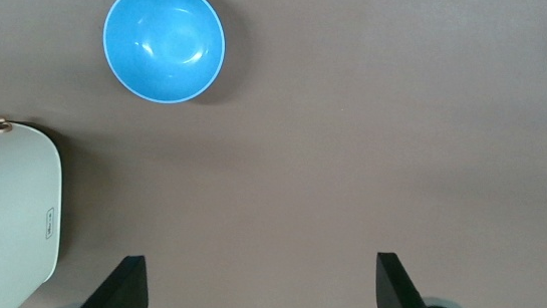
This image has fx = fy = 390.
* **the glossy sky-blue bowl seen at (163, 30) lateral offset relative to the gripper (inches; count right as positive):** -5.7
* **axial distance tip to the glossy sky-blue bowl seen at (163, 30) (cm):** 32.5
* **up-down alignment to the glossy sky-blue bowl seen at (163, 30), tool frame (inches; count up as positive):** 5.4
